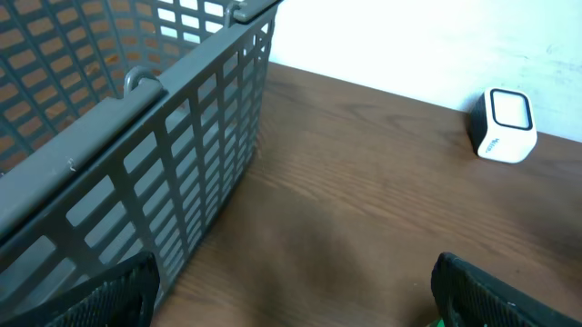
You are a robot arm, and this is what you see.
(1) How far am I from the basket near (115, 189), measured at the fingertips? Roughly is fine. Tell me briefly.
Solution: Distance from the fingertips to the basket: 11 cm.
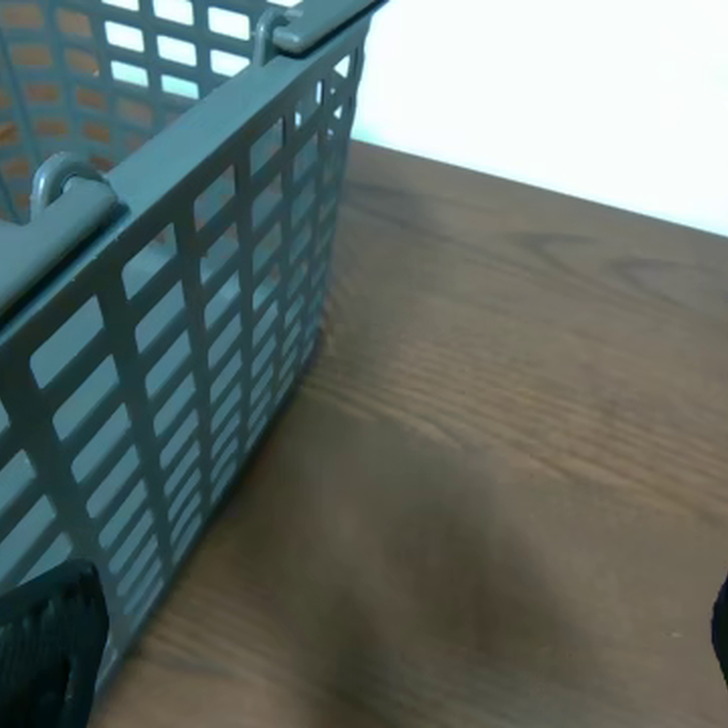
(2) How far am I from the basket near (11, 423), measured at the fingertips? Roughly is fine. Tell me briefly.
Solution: Distance from the fingertips to the basket: 11 cm.
